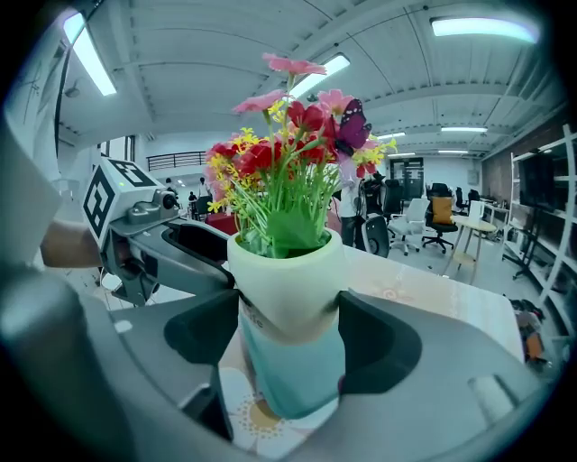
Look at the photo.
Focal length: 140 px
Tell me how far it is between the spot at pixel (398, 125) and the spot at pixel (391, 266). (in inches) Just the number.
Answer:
155.0
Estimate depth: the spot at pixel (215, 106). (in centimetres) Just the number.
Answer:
188.4
